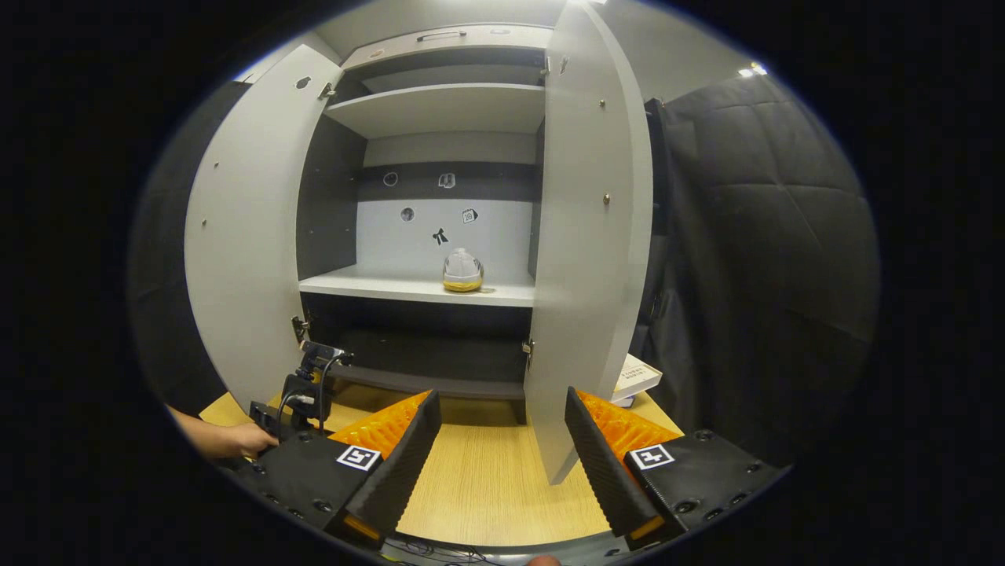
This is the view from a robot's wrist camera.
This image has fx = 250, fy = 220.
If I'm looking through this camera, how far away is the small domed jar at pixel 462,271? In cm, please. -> 39.5cm
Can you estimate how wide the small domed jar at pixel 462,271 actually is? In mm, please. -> 66mm
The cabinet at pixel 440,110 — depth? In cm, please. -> 41.6cm
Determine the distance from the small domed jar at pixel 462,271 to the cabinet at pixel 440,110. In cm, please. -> 43.5cm
